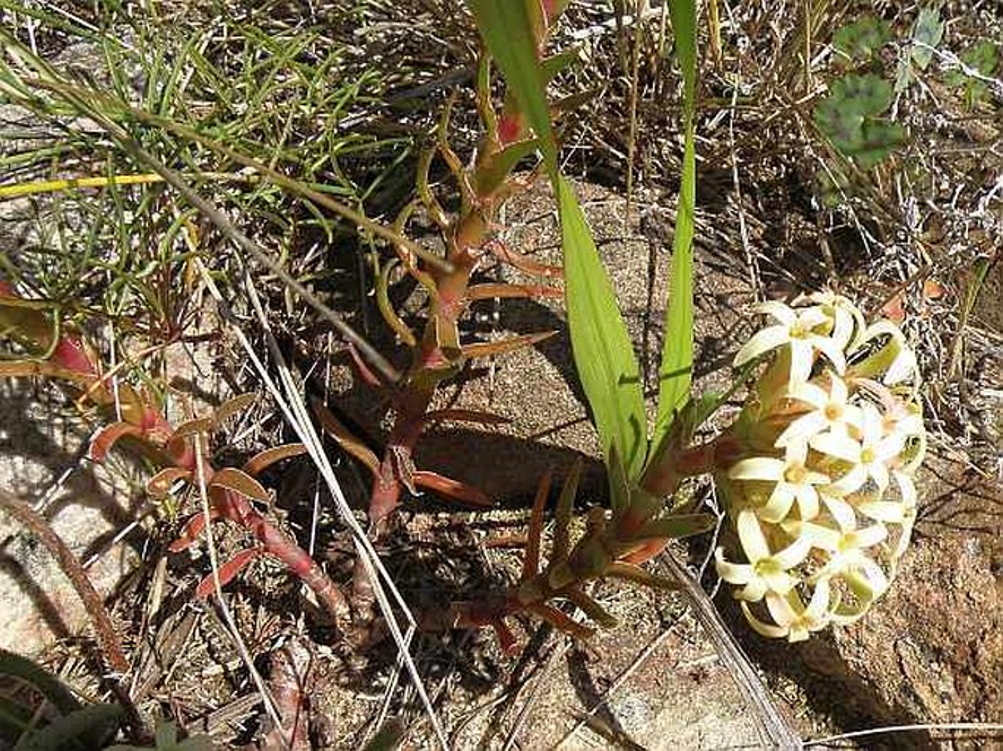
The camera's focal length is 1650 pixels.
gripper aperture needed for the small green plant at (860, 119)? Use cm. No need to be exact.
3
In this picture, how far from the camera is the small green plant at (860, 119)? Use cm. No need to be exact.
47
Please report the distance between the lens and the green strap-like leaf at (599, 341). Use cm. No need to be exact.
35
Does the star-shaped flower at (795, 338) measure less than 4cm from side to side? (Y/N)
Y.
